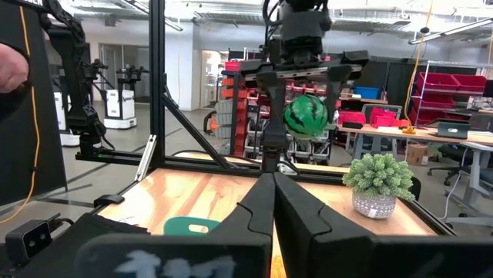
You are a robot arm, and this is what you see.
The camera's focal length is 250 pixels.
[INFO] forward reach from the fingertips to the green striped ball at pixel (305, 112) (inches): 8.6
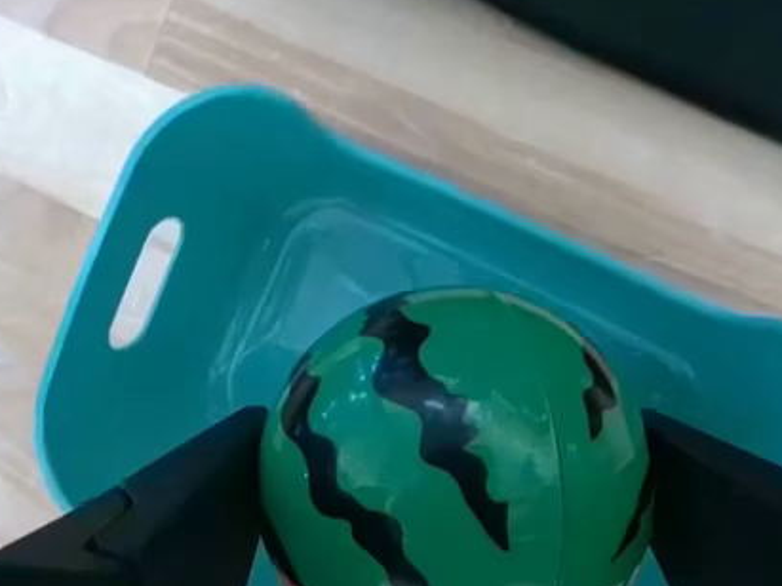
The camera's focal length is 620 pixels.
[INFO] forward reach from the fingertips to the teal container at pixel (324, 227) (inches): 3.3
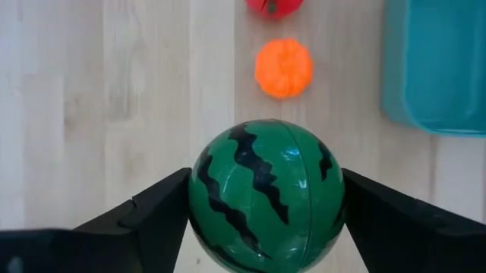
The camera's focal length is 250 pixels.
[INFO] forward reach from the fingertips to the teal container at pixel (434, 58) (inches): 5.7
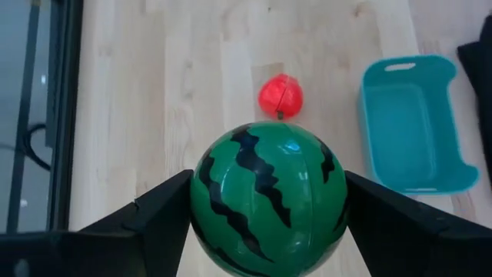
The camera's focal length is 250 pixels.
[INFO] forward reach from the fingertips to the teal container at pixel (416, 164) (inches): 7.6
